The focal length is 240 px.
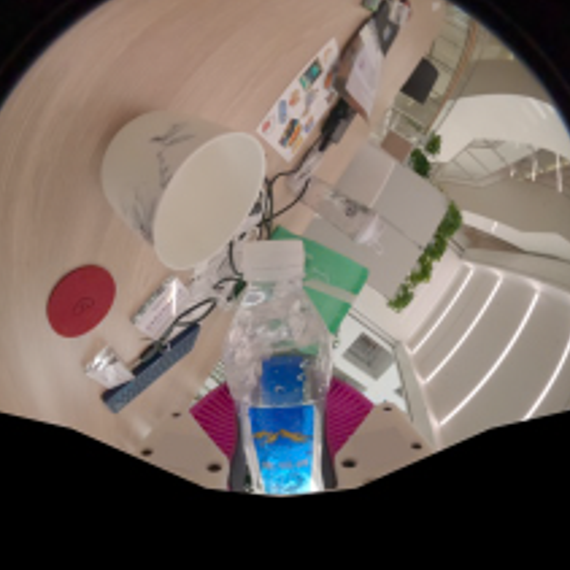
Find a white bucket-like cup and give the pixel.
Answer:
(201, 179)

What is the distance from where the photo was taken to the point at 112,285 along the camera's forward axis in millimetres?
197

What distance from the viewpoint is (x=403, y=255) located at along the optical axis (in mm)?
2603

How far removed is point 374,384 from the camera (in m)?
6.66

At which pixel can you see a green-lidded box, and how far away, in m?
[325, 268], 0.546 m

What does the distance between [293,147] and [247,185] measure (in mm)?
268

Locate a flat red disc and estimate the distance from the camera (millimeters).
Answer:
(85, 301), 167 millimeters

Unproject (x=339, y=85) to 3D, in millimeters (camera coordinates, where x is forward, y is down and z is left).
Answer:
(274, -331, -91)

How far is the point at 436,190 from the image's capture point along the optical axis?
232.9 centimetres

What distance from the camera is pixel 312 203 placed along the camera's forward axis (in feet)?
1.67

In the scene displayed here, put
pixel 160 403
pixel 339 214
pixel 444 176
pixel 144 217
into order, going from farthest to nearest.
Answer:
pixel 444 176
pixel 160 403
pixel 339 214
pixel 144 217

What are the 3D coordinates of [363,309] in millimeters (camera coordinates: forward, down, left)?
(7677, 826, -2652)

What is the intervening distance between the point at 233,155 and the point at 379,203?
9.390 ft

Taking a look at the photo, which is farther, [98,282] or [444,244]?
[444,244]

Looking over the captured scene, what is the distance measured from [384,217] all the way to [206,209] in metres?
2.85

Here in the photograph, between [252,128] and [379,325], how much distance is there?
324.78 inches

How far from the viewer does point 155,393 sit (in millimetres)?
515

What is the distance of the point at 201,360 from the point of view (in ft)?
2.54

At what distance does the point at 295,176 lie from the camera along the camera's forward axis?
16.50 inches

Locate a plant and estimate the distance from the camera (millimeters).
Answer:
[430, 249], 2585 millimeters

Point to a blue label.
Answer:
(285, 387)
